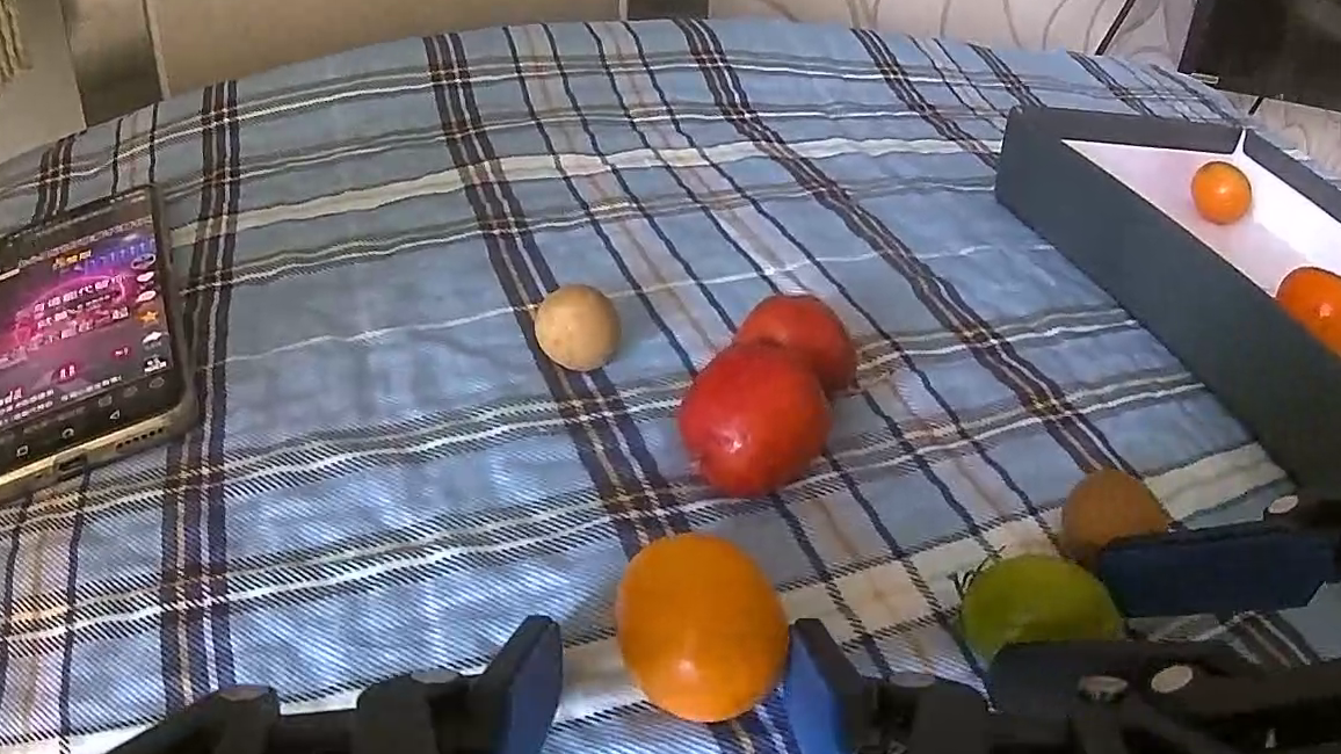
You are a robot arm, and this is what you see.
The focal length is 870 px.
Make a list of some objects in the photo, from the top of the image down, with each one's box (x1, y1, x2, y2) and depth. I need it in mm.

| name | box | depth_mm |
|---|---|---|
| beige round fruit | [534, 284, 621, 372] | 227 |
| red tomato | [734, 295, 857, 394] | 215 |
| red tomato | [677, 343, 832, 498] | 190 |
| brown round fruit | [1060, 469, 1172, 566] | 183 |
| green fruit | [961, 556, 1124, 659] | 162 |

